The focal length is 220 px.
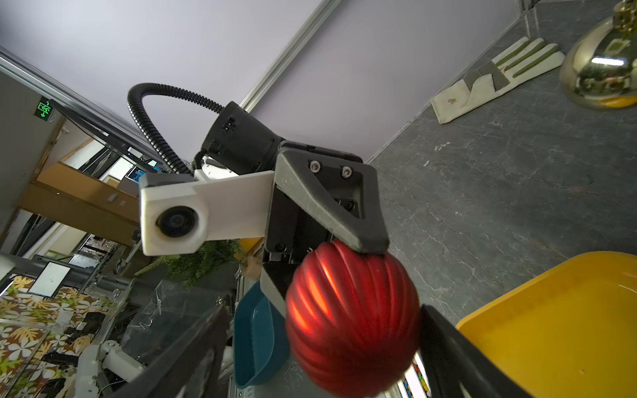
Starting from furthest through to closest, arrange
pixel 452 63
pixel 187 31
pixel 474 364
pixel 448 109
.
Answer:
pixel 452 63, pixel 448 109, pixel 187 31, pixel 474 364

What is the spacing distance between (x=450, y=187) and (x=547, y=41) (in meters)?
0.389

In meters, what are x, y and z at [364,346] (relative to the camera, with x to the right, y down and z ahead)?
(0.015, 0.048, 0.075)

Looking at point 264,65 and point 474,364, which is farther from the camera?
point 264,65

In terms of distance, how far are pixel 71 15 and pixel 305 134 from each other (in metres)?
0.561

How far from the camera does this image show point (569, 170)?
373mm

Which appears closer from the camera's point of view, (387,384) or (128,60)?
(387,384)

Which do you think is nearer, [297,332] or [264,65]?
[297,332]

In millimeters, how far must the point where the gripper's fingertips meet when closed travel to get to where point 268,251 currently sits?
65

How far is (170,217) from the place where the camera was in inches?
4.76

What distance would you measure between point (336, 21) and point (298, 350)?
26.12 inches

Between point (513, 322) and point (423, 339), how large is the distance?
35.7 centimetres

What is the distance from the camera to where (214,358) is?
8.5 centimetres

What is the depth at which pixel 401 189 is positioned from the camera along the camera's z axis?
0.591m

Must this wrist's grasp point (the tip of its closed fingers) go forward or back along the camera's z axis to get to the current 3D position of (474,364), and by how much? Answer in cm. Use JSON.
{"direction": "back", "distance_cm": 3.1}

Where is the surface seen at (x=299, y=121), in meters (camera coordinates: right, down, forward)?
(-0.063, -0.202, 0.671)

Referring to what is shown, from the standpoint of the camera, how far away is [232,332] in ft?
2.129

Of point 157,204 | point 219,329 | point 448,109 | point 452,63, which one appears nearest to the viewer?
point 219,329

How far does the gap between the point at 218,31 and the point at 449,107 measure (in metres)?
0.616

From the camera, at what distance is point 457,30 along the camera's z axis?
627 mm

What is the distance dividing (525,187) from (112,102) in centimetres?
93.6

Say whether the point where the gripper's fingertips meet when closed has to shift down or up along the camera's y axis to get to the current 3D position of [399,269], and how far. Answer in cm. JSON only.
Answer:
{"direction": "up", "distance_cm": 2.1}

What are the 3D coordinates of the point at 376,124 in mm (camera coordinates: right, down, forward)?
(181, -209, 723)

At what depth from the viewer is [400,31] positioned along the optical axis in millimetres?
601

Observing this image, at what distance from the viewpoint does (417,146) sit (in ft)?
2.051

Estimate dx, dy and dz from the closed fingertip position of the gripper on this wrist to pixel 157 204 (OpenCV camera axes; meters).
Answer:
(-0.085, -0.046, 0.020)

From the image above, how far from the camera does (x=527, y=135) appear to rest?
0.444 meters
